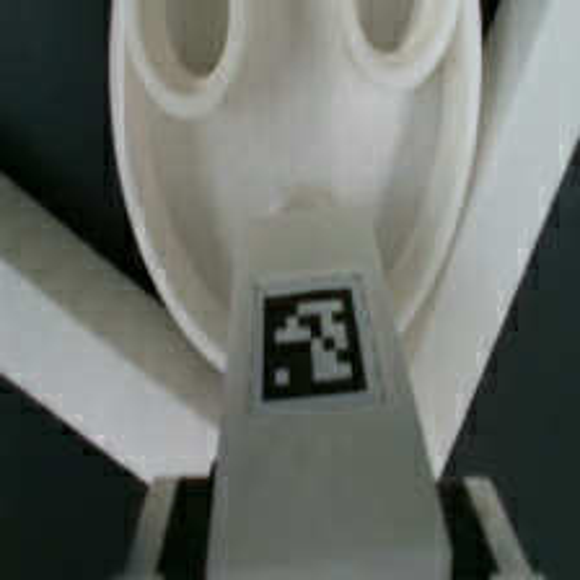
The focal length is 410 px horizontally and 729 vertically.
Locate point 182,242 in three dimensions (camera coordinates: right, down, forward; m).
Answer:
(-0.038, -0.008, 0.141)

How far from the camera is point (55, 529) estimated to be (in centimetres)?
17.1

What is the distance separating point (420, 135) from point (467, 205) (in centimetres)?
2.1

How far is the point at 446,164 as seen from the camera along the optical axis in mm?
123

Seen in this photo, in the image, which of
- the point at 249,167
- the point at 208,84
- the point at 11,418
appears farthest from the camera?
the point at 11,418

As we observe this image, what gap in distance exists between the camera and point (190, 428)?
5.19 inches

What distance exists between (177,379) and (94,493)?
0.211ft

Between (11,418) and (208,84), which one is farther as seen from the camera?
(11,418)

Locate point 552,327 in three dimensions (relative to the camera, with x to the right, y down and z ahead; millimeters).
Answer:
(98, 9, 156)

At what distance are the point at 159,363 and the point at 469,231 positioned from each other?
0.322 ft

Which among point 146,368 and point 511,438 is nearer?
point 146,368

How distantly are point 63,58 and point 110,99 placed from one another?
0.055 feet

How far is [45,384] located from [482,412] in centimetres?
15.6

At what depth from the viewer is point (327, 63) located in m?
0.132

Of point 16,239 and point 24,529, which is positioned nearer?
point 16,239

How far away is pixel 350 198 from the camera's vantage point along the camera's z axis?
0.140 meters

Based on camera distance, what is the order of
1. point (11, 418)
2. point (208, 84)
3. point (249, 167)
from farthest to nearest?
point (11, 418), point (249, 167), point (208, 84)

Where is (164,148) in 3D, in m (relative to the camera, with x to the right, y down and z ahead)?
(-0.043, -0.025, 0.135)

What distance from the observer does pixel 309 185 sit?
0.456 feet

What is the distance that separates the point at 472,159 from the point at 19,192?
5.77 inches

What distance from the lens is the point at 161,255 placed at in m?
0.130

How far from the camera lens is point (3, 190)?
0.437ft

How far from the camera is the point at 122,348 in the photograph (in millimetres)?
128
